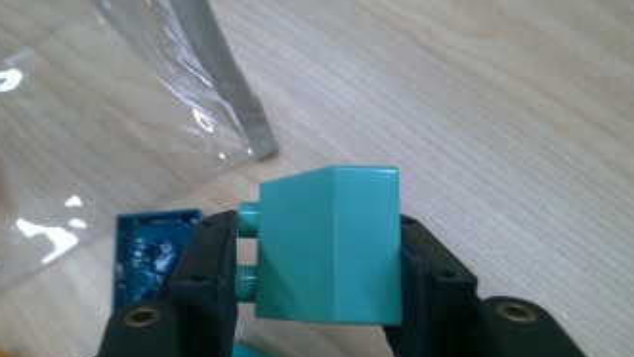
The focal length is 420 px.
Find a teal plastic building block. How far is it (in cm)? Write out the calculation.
Position in the image: (323, 218)
Edge pixels: (319, 170), (319, 321)
Size in the image = 321 - 170 = 151 px
True size ≈ 3.1 cm
Depth = focal length × true size / size in the image = 420 × 3.1 / 151 = 8.6 cm
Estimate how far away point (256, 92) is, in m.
0.178
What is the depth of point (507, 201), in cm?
15.6
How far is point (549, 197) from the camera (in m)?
0.155
